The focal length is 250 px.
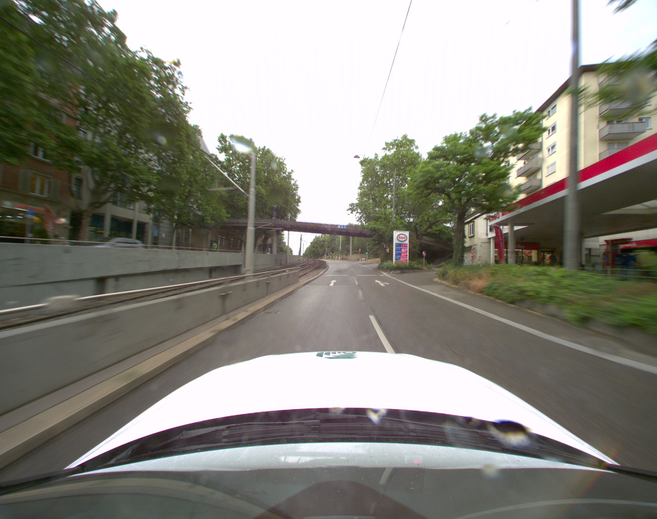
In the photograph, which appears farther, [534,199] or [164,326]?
[534,199]

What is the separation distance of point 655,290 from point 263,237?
65215 mm

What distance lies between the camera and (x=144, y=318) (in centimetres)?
377

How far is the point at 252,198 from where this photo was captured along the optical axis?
8.93 metres

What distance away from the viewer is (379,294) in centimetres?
1110

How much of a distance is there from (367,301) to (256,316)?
13.2 feet

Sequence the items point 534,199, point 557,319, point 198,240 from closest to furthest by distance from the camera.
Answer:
point 557,319
point 534,199
point 198,240

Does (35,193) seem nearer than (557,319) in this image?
No

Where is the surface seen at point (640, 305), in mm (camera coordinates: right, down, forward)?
(5487, 842, 4393)

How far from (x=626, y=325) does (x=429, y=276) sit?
58.8 feet

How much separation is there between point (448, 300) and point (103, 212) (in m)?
37.5

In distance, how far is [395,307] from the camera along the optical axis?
8.00 meters

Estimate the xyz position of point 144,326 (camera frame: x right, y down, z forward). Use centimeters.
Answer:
(-288, 103, 375)

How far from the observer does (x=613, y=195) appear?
1393 centimetres

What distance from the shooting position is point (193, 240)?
5037cm

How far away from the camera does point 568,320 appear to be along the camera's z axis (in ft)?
19.7

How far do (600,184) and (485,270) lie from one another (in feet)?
24.8

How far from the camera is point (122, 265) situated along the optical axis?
12.6 meters

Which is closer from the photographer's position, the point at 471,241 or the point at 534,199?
the point at 534,199

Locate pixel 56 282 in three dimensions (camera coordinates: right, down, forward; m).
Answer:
(-11.03, 0.96, 9.80)

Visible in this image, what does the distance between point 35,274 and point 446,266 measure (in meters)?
22.5

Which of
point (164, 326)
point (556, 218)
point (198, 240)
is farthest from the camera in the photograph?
point (198, 240)

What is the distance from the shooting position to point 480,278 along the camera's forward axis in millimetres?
12179
